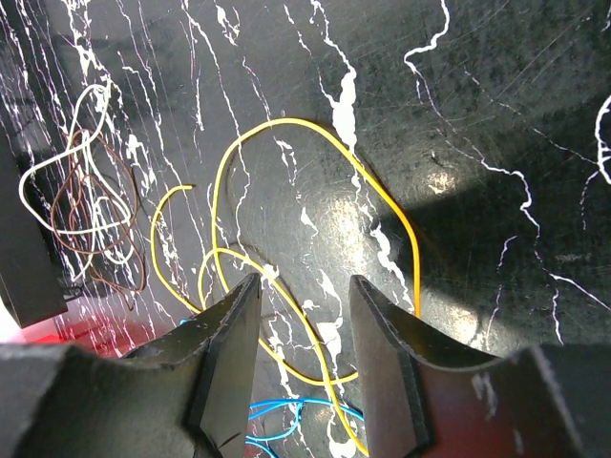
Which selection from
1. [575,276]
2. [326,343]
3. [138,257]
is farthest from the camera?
[138,257]

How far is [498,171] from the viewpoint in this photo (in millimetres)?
116

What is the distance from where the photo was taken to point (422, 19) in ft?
0.387

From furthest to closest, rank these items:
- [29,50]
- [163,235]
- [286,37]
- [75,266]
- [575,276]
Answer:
[75,266] → [29,50] → [163,235] → [286,37] → [575,276]

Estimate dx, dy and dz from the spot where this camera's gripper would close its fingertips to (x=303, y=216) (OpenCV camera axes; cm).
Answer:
(-0.1, -2.7, 2.9)

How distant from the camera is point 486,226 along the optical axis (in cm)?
12.3

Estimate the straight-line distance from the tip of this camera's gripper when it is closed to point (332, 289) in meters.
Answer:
0.033

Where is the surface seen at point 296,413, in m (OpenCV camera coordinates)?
(-0.008, 0.112, 0.230)

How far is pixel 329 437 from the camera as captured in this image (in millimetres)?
215

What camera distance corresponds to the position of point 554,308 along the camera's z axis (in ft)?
0.383

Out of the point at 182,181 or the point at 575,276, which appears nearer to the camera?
the point at 575,276

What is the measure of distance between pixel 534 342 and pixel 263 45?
0.158 meters

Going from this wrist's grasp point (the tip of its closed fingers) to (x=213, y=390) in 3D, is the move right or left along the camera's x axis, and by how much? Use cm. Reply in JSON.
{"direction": "left", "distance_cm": 1.7}

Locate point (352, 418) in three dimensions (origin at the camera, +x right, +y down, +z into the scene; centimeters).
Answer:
(2.3, 9.8, 19.7)

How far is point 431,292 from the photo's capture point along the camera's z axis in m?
0.144

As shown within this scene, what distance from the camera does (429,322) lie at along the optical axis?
0.149 metres

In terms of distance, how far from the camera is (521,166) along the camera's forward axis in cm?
11.2

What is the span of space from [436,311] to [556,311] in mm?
40

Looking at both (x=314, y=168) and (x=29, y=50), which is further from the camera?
(x=29, y=50)

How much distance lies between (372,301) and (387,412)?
35mm

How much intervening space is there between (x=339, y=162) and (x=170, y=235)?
166 mm

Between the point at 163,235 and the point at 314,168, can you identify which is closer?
the point at 314,168

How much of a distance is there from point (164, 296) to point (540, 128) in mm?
288

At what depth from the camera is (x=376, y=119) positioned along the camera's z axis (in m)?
0.139

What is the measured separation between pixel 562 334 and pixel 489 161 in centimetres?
6.0

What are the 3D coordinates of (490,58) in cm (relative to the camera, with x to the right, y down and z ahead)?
(5.3, -5.1, 10.9)

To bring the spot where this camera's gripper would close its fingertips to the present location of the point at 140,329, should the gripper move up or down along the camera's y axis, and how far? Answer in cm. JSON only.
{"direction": "down", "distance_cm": 7.8}
